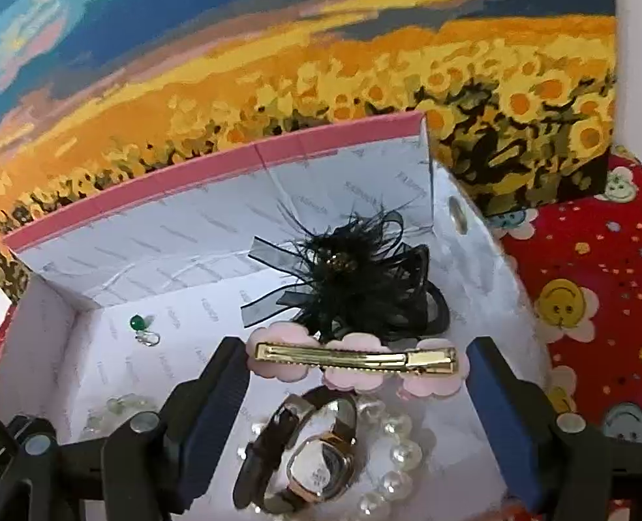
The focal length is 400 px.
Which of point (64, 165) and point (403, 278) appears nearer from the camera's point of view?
point (403, 278)

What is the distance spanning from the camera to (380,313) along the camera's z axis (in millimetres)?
166

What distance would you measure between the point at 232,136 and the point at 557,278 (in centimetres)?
18.4

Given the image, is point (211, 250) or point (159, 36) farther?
point (211, 250)

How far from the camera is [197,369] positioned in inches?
8.14

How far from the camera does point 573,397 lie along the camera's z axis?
0.467ft

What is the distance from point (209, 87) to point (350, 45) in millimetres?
71

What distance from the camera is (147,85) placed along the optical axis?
176 mm

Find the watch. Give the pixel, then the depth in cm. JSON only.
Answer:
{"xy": [316, 467], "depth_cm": 14.0}

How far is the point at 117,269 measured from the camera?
0.239 metres

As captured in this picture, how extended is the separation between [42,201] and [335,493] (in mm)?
246

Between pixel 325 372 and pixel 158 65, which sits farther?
pixel 158 65

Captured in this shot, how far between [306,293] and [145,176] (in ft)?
0.325

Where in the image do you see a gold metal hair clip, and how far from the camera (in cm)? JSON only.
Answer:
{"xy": [354, 358], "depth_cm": 11.3}

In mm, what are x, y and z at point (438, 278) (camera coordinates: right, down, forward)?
(61, 9, 202)

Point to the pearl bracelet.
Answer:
[395, 473]

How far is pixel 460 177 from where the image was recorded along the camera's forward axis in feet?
0.685

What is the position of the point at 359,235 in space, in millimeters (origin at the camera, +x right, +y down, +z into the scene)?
(18, -11, 183)

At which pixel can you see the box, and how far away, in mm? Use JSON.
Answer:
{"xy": [250, 173], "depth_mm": 186}

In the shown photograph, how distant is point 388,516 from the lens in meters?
0.134

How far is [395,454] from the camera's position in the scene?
149 mm
